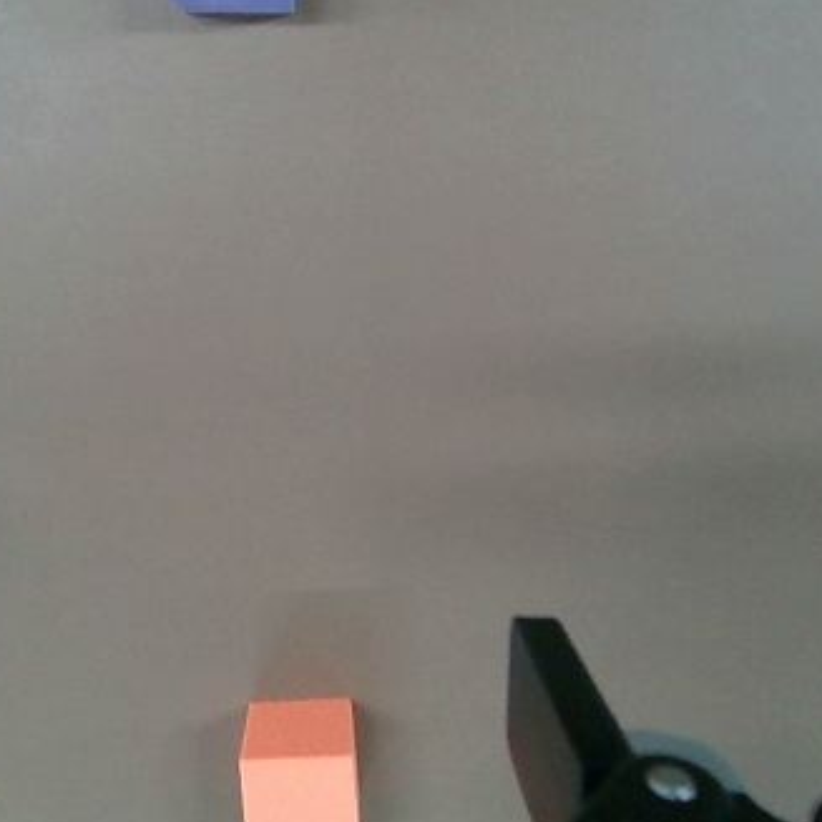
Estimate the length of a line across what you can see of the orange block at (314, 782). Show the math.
Real size ≈ 6.2 cm
Endpoints: (240, 786), (358, 781)
Size in pixels = √((358 - 240)² + (786 - 781)²) = 118 px
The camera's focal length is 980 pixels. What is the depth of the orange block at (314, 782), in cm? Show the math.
Depth = focal length × real size / size in pixels = 980 × 6.2 / 118 = 51.5 cm
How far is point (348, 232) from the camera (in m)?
0.54
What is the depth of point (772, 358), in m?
0.54
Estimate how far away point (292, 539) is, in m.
0.56
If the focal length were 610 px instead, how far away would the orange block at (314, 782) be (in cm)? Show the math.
Depth = focal length × real size / size in pixels = 610 × 6.2 / 118 = 32.1 cm
